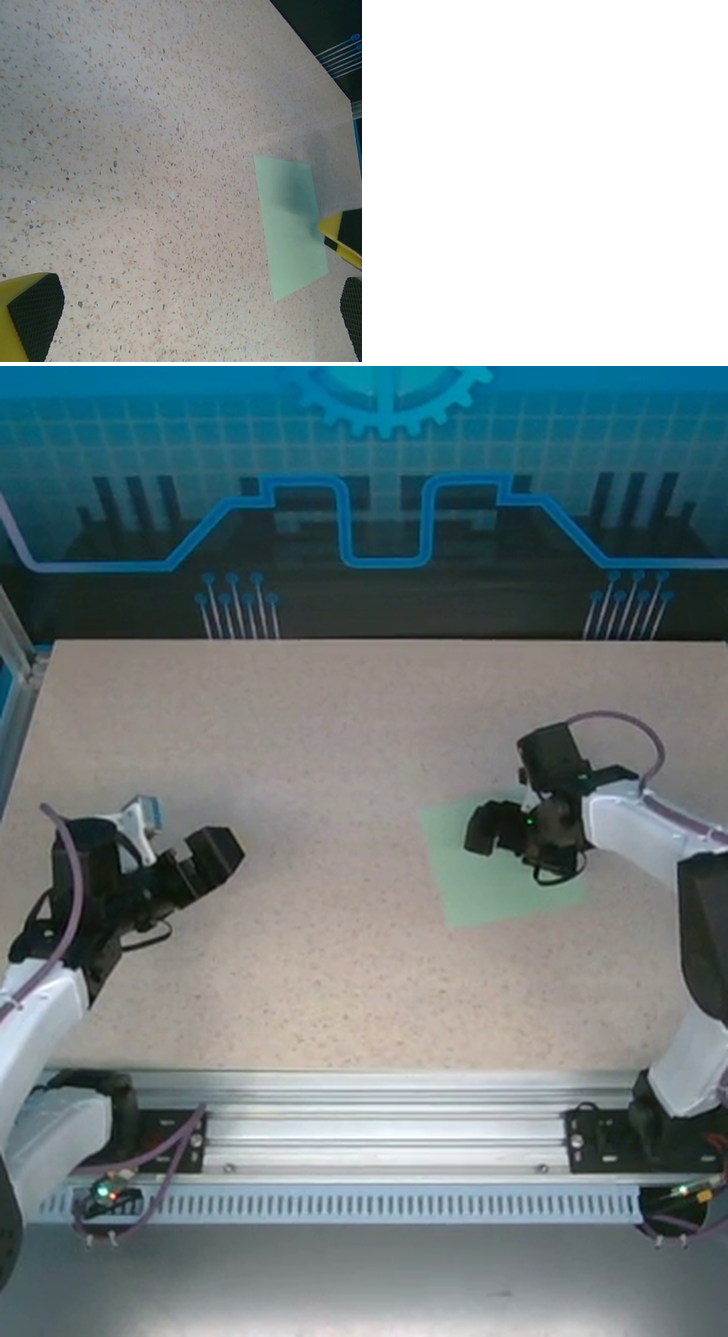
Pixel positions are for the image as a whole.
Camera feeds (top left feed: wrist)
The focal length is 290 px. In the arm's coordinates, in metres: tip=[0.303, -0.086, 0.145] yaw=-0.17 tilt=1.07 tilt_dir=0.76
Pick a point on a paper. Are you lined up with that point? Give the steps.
Paper: at (284, 219)
Going straight down, the gripper lands at: (41, 280)
Offset right in the image ≈ 0.321 m
Offset up in the image ≈ 0.081 m
Image right, in the arm's axes = (cos(yaw), sin(yaw)) = (cos(-0.17), sin(-0.17)) = (0.986, -0.169)
Image up, in the arm's axes = (-sin(yaw), cos(yaw)) = (0.169, 0.986)
Move = offset right · image right + offset up · image up = 0.321 · (0.986, -0.169) + 0.081 · (0.169, 0.986) = (0.330, 0.026) m
Goal = tip + move = (0.303, -0.086) + (0.330, 0.026) = (0.633, -0.060) m
Distance to move = √(0.330² + 0.026²) = 0.331 m
Lined up (within 0.02 m)? 0.331 ≥ 0.02, so no
